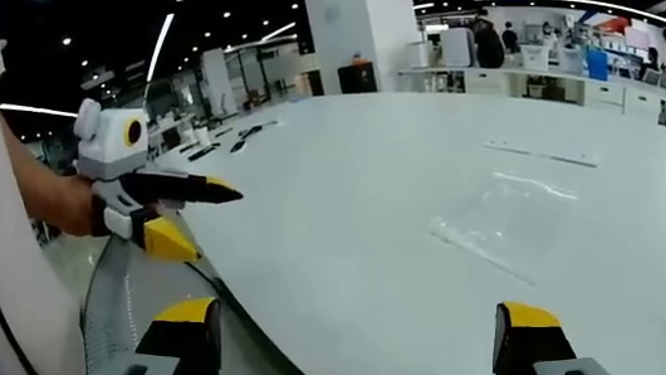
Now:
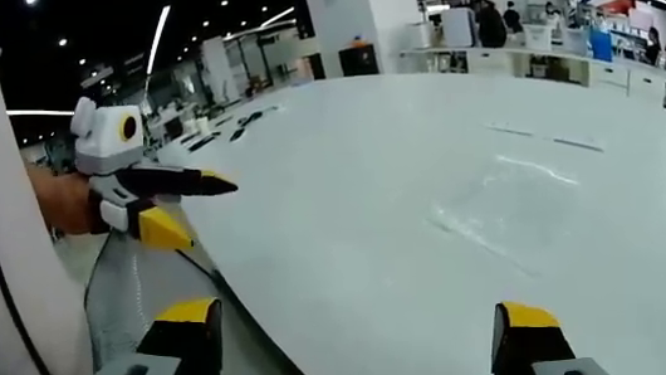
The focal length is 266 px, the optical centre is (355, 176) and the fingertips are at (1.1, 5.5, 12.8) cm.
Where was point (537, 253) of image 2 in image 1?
[536, 263]
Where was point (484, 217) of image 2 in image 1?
[483, 229]
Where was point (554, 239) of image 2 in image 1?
[552, 251]
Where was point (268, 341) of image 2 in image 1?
[266, 341]
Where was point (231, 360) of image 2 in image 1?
[230, 360]
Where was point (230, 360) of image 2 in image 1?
[229, 360]
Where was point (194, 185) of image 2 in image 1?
[199, 192]
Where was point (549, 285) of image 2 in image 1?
[548, 292]
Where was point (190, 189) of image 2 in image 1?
[195, 196]
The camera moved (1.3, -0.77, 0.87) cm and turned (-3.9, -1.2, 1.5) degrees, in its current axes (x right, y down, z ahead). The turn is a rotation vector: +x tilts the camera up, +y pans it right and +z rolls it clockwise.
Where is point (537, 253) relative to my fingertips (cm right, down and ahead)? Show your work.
In image 1: (536, 263)
Lens distortion: too large to triangulate
Estimated depth ≈ 24.3 cm
Right of the camera ≈ 20.9 cm
Down from the camera ≈ 8.8 cm
From the fingertips = (right, down, depth) - fingertips = (20.9, 8.8, 24.3) - (1.1, 5.5, 12.8) = (19.8, 3.3, 11.5) cm
If I closed now, would that point be between the fingertips? no
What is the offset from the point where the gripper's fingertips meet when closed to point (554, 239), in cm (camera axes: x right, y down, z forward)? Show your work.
In image 1: (552, 251)
Lens distortion: too large to triangulate
Estimated depth ≈ 24.9 cm
Right of the camera ≈ 24.2 cm
Down from the camera ≈ 7.6 cm
From the fingertips = (right, down, depth) - fingertips = (24.2, 7.6, 24.9) - (1.1, 5.5, 12.8) = (23.1, 2.1, 12.1) cm
If I closed now, would that point be between the fingertips? no
